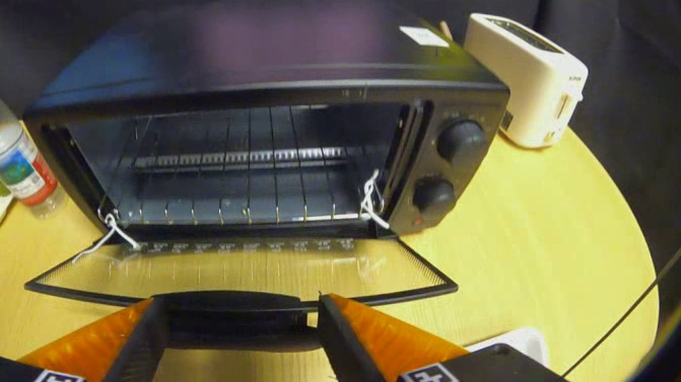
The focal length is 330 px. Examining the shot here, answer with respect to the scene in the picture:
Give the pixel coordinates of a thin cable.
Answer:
[640,298]

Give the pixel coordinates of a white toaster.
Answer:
(530,79)

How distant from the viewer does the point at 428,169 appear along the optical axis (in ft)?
0.82

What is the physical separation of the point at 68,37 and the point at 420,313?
75.0cm

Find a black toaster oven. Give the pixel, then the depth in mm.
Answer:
(276, 94), 163 mm

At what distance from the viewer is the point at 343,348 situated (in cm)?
11.5

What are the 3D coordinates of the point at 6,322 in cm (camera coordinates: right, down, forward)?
(-30.7, 17.4, 16.6)

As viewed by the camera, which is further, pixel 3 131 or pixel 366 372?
pixel 3 131

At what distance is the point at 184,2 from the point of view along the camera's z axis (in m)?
0.44

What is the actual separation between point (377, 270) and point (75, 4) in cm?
68.2

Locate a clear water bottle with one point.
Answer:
(7, 145)

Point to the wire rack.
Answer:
(235,180)

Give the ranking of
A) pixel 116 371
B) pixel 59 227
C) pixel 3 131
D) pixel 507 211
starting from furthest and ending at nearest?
pixel 507 211
pixel 59 227
pixel 3 131
pixel 116 371

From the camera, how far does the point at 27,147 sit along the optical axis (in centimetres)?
21.5

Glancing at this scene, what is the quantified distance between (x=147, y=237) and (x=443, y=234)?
0.30 m

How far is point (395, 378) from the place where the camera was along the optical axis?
3.36 inches

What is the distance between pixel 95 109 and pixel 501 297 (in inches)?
15.60

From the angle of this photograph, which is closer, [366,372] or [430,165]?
[366,372]

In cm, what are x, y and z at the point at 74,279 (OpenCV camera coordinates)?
(-24.0, 10.8, 22.3)

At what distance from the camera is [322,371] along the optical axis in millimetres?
229

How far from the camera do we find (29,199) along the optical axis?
235 millimetres

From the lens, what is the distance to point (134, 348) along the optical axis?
3.42 inches
